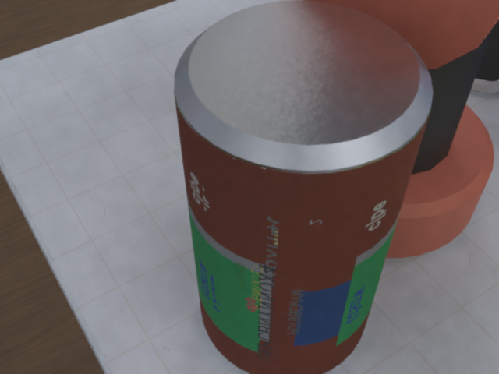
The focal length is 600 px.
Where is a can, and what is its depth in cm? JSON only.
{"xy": [295, 175], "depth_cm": 13.5}
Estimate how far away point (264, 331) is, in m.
0.19
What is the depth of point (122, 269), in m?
0.26
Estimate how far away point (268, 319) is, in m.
0.19
